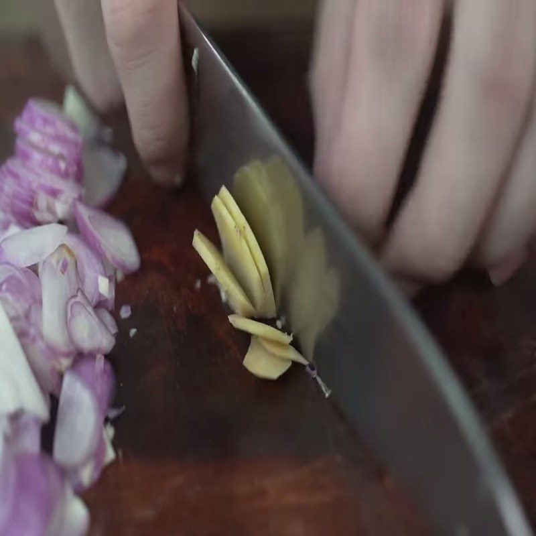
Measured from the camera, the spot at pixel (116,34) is 0.242 m away.
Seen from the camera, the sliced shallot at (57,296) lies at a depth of 0.246 m.
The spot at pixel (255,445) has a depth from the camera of 0.235 m.
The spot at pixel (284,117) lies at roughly 0.278 m from the camera.
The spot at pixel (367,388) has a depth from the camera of 0.219 m.
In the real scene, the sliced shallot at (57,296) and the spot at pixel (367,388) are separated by 0.071 m, point to point.
